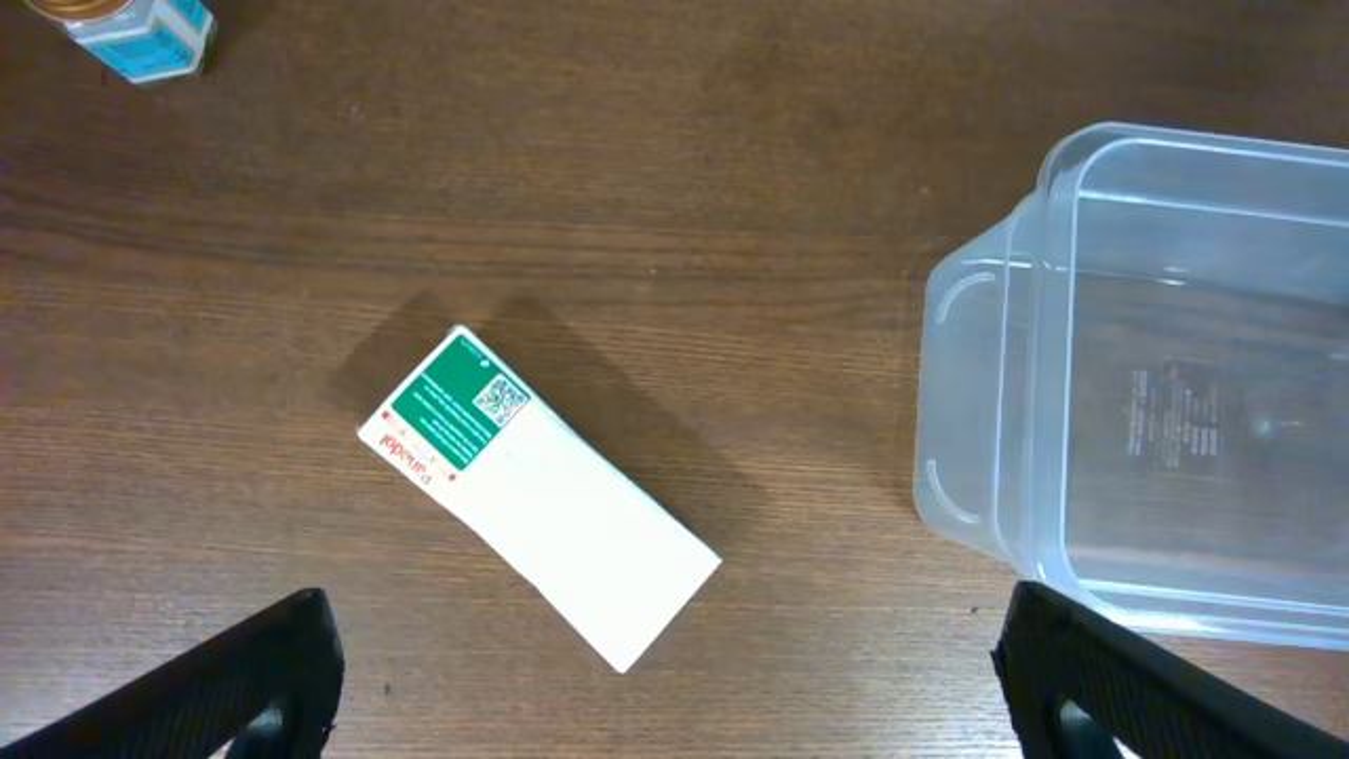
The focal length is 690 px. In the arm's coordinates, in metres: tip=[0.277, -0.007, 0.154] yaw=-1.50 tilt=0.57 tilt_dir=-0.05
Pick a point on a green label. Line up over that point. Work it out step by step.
Green label: at (460, 399)
Going straight down, the gripper lands at: (642, 524)
Gap right in the picture ≈ -0.061 m
Gap up in the picture ≈ 0.041 m
Picture right, in the arm's axes = (cos(yaw), sin(yaw)) = (cos(-1.50), sin(-1.50)) = (0.071, -0.997)
Picture up, in the arm's axes = (-sin(yaw), cos(yaw)) = (0.997, 0.071)
Move = gap right * picture right + gap up * picture up = -0.061 * (0.071, -0.997) + 0.041 * (0.997, 0.071) = (0.037, 0.064) m
Target = tip + move = (0.277, -0.007) + (0.037, 0.064) = (0.314, 0.057) m
Distance to move = sqrt(0.037^2 + 0.064^2) = 0.074 m
Already lined up (within 0.02 m)? 0.074 >= 0.02, so no
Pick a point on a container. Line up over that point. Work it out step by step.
Container: at (1135, 388)
Going straight down, the gripper lands at: (642, 524)
Gap right in the picture ≈ 0.202 m
Gap up in the picture ≈ 0.051 m
Picture right, in the arm's axes = (cos(yaw), sin(yaw)) = (cos(-1.50), sin(-1.50)) = (0.071, -0.997)
Picture up, in the arm's axes = (-sin(yaw), cos(yaw)) = (0.997, 0.071)
Move = gap right * picture right + gap up * picture up = 0.202 * (0.071, -0.997) + 0.051 * (0.997, 0.071) = (0.065, -0.198) m
Target = tip + move = (0.277, -0.007) + (0.065, -0.198) = (0.342, -0.205) m
Distance to move = sqrt(0.065^2 + (-0.198)^2) = 0.208 m
Already lined up (within 0.02 m)? 0.208 >= 0.02, so no
